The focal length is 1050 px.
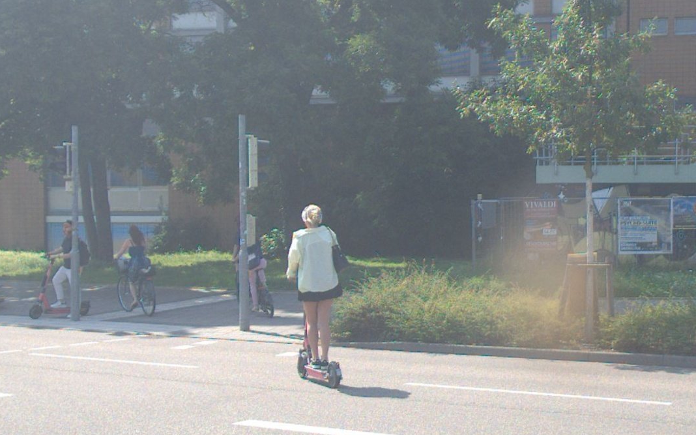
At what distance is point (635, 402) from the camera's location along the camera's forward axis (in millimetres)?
10133

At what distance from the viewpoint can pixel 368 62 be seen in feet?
87.7

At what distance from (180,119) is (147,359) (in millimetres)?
13150

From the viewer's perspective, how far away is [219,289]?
25.7m

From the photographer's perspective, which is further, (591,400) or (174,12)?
(174,12)

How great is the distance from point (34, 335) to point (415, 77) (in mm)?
12267

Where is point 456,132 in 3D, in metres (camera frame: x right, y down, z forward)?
(2.84, -2.12, 27.43)

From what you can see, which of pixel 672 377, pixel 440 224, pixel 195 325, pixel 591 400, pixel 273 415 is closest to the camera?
pixel 273 415

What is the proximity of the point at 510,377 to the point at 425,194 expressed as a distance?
22045 mm

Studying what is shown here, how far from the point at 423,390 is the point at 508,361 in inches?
119

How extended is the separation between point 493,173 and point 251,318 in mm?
14896

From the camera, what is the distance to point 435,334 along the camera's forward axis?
1524cm

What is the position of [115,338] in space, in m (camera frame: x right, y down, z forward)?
(-3.83, 1.90, 17.69)

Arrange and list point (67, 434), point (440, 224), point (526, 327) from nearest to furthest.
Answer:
point (67, 434), point (526, 327), point (440, 224)

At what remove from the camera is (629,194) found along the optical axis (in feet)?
80.5

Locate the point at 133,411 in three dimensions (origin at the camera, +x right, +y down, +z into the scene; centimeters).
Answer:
(-198, 171, 990)

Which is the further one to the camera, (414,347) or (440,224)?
(440,224)

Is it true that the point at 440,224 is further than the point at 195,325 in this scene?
Yes

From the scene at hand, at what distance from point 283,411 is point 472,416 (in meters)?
1.76

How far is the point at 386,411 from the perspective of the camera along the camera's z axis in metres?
9.68

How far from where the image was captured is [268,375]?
12.5 m

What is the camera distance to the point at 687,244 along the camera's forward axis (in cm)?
2391

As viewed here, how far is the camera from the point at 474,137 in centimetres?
2816
